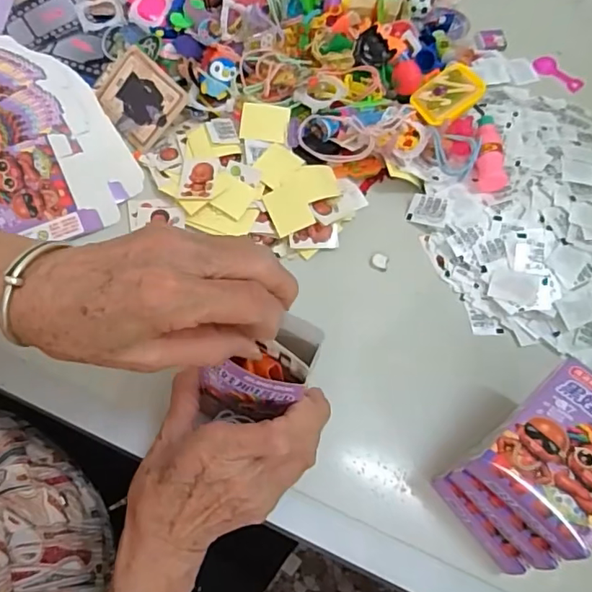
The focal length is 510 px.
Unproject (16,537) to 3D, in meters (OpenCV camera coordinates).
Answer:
(-0.183, 0.158, 0.301)

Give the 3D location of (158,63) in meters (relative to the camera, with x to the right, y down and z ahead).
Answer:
(-0.125, -0.204, 0.447)

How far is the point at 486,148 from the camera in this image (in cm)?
43.3

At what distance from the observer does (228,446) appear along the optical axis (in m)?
0.270

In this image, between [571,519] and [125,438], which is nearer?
[571,519]

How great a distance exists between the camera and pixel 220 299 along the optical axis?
21.5 cm

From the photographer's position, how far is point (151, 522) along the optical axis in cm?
27.6

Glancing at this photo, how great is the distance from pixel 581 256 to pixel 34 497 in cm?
43.0

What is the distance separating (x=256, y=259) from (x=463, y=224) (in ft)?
0.798

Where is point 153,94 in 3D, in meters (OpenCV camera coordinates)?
(-0.126, -0.173, 0.435)

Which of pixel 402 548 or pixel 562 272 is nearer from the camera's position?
pixel 402 548

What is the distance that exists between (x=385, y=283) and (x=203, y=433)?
200mm

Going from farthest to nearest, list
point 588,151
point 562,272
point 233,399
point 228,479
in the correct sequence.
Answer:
point 588,151 → point 562,272 → point 233,399 → point 228,479

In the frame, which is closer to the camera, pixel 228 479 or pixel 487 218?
pixel 228 479

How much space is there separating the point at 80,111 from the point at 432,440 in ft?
1.236

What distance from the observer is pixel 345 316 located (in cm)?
39.8

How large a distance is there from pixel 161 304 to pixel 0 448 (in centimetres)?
24.2

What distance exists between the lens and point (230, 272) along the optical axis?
226mm

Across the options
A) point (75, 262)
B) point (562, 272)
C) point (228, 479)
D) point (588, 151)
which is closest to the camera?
point (75, 262)

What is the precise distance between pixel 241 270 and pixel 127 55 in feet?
1.073

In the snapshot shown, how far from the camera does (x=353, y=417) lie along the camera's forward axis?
0.368 metres

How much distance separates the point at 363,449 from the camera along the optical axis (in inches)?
14.05

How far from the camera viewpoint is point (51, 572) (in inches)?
12.28
